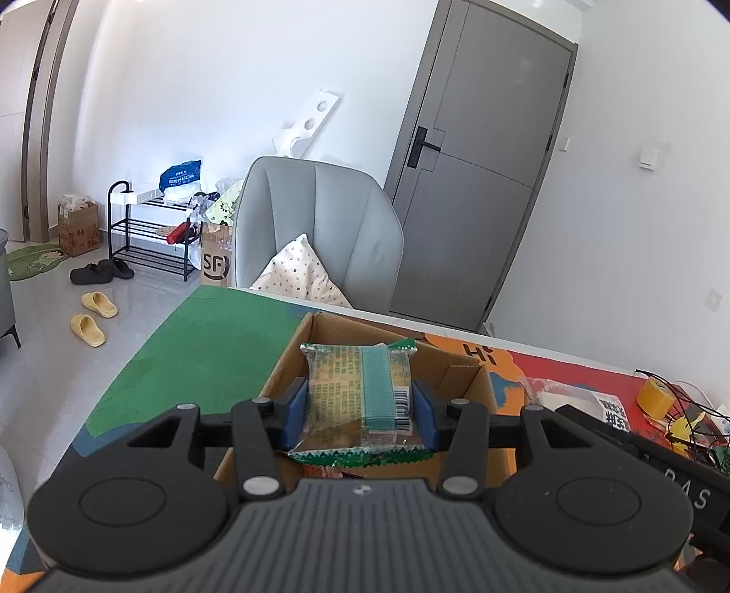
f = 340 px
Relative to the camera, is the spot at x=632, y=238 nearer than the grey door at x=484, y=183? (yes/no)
yes
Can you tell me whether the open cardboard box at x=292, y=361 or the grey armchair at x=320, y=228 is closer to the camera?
That's the open cardboard box.
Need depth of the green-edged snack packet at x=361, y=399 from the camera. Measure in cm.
The green-edged snack packet at x=361, y=399 sits about 13.2 cm away.
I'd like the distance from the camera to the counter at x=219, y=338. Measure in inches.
It's about 14.5 in away.
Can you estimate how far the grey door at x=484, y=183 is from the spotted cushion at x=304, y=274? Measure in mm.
~1374 mm
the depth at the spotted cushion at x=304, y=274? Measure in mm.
Roughly 799 mm.
